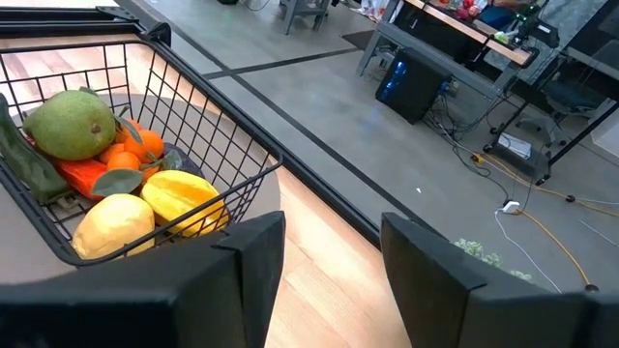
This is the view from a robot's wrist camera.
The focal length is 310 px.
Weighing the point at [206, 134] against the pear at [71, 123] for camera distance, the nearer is the pear at [71, 123].
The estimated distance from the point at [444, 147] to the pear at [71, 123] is 252.6 cm.
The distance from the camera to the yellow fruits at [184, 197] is 34.4 cm.
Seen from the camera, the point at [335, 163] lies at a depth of 184.1 cm.
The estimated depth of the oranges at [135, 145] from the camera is 36.3 cm.
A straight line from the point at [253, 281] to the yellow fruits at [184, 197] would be 30.3 cm long.
